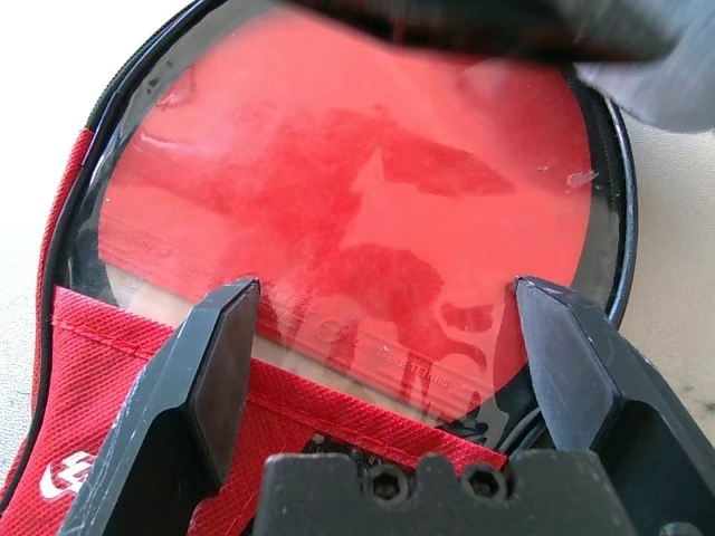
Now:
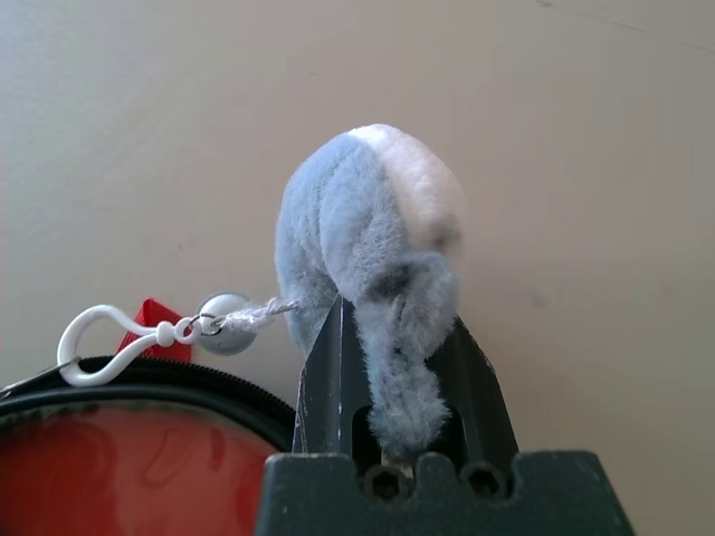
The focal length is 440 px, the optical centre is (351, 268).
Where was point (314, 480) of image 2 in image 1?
on the gripper
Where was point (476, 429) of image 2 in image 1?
on the gripper
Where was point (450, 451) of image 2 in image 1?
on the gripper
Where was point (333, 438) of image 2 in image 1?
on the gripper
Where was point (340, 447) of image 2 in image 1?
on the gripper
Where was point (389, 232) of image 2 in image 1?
out of view
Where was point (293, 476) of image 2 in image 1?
on the gripper
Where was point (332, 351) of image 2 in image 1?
on the gripper
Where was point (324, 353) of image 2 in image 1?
on the gripper
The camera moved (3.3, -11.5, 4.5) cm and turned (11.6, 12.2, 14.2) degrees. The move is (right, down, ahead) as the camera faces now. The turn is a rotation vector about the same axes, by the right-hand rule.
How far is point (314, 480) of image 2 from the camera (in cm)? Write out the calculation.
In image 1: it moves with the camera, so can't triangulate
Depth ≈ 6.1 cm
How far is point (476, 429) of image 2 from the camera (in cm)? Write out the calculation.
In image 1: it moves with the camera, so can't triangulate
Depth ≈ 7.6 cm
